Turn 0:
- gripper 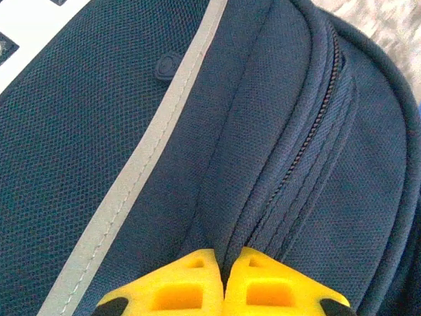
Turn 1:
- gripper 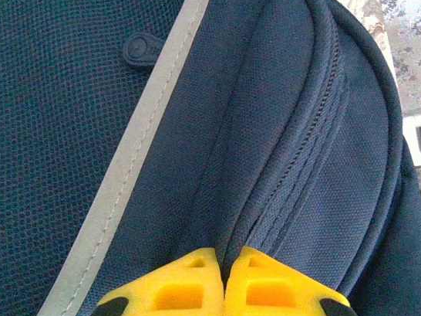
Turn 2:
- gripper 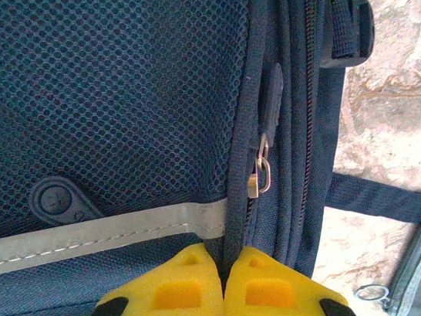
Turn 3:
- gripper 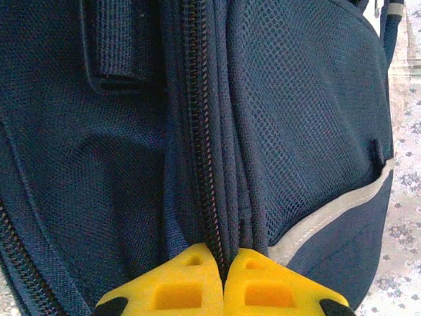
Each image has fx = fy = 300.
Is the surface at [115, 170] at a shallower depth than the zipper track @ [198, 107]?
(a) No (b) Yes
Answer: (a)
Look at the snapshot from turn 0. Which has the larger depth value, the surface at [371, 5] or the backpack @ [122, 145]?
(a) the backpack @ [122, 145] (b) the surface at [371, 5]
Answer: (b)
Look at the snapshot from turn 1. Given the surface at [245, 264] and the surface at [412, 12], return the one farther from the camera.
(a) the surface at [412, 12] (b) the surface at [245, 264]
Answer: (a)
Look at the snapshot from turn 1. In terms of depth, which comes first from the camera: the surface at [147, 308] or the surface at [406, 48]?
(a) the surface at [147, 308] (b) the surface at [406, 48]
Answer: (a)
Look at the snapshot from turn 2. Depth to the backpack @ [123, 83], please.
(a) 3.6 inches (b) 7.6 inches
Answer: (a)
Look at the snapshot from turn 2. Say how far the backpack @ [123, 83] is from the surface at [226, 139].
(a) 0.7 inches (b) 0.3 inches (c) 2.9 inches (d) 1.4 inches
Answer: (d)
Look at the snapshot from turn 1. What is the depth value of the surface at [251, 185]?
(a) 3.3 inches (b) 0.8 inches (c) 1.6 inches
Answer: (a)
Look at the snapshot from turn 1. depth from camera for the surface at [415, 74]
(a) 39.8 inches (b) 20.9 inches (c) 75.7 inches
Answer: (b)
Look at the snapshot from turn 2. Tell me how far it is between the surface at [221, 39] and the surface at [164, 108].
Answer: 1.1 inches
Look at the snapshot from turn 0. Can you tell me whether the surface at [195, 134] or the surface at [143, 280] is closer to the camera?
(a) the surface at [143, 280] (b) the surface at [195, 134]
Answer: (a)
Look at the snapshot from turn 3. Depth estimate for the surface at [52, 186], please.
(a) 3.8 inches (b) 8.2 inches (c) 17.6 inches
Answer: (a)
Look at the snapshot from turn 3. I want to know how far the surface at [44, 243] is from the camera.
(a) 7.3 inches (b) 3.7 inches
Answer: (b)
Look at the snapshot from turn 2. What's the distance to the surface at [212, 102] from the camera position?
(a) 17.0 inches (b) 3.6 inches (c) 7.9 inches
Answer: (b)
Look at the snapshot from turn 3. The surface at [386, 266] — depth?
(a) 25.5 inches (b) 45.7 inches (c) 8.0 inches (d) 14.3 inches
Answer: (a)
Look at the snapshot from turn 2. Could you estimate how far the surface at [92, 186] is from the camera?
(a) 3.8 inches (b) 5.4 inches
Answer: (a)
